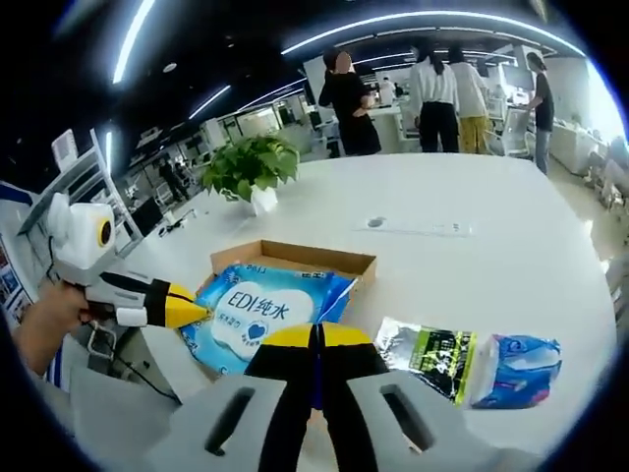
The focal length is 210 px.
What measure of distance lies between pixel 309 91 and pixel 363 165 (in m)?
5.188

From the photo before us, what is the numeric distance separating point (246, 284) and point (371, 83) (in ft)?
21.376

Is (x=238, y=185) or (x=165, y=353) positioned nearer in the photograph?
(x=165, y=353)

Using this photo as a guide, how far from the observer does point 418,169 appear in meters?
0.706

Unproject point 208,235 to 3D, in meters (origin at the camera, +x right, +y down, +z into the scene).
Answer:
(-0.451, 0.011, 0.797)

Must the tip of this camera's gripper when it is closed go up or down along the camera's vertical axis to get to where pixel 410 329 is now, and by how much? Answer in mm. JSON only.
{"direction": "down", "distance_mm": 95}

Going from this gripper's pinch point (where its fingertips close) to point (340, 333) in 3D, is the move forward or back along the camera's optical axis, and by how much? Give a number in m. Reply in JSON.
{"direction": "back", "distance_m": 0.036}

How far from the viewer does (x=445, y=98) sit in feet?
4.191

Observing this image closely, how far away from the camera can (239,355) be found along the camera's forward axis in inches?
5.15

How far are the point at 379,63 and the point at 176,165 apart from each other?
6.789 metres

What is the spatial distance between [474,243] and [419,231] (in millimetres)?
137

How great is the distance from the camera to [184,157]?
17.335ft

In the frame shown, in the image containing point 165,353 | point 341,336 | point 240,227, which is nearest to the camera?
point 341,336

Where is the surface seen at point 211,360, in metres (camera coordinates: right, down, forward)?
(-0.088, 0.109, 0.136)

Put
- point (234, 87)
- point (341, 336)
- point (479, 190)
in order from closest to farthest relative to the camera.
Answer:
point (341, 336) < point (479, 190) < point (234, 87)

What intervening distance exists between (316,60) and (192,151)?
458.0 cm

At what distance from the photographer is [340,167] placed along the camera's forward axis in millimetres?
954

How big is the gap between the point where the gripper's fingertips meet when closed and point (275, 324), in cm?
4.9

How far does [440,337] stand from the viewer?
238mm

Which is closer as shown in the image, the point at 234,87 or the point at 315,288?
the point at 315,288

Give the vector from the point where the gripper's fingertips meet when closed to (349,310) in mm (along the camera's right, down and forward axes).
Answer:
(48, 79, 213)

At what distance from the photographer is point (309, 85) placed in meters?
4.540

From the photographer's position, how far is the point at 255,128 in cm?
548.2

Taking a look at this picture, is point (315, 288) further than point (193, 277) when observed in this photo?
No

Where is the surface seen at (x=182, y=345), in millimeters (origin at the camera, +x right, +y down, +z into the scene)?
(-310, 263, 356)

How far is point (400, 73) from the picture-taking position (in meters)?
4.138

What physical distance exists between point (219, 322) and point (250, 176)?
0.575 meters
